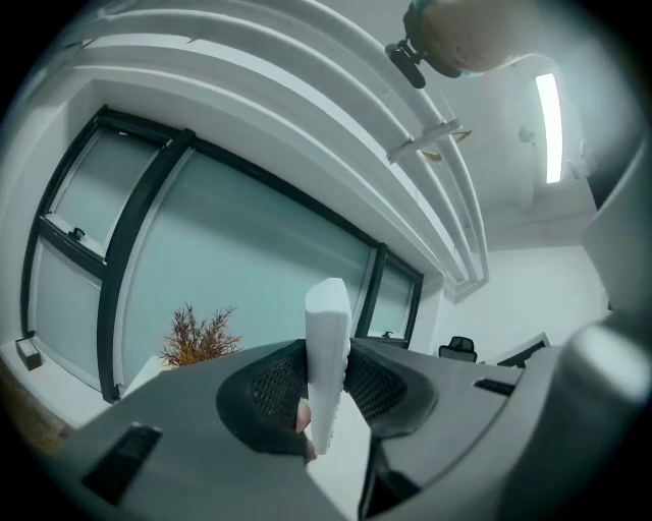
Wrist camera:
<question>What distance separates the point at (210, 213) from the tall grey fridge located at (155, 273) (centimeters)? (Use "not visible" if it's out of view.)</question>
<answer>not visible</answer>
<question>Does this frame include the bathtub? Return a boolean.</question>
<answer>false</answer>
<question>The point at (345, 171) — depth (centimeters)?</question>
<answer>82.5</answer>
